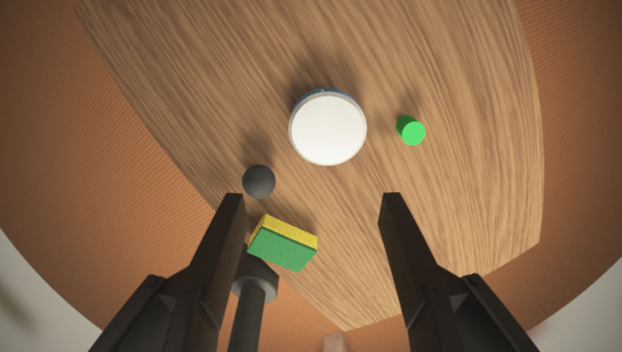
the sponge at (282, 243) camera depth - 35.2 cm
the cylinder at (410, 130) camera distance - 27.6 cm
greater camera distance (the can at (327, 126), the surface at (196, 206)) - the surface at (196, 206)
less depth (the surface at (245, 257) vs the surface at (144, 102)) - the surface at (144, 102)
